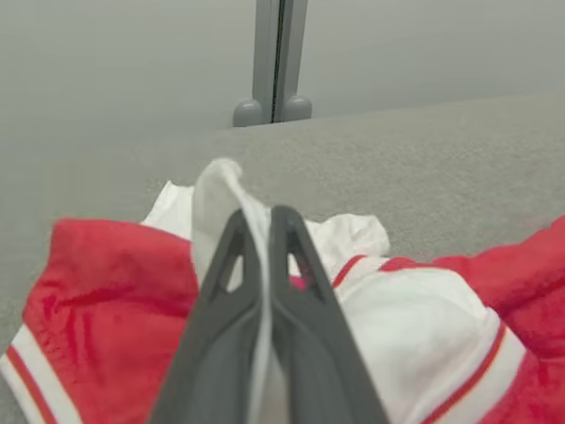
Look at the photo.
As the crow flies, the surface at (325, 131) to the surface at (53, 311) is 0.231 m.
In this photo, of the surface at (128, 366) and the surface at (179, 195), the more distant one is the surface at (179, 195).
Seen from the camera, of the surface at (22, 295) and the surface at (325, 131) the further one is the surface at (325, 131).
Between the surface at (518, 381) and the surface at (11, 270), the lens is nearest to the surface at (518, 381).
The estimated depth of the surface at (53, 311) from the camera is 0.202 m.
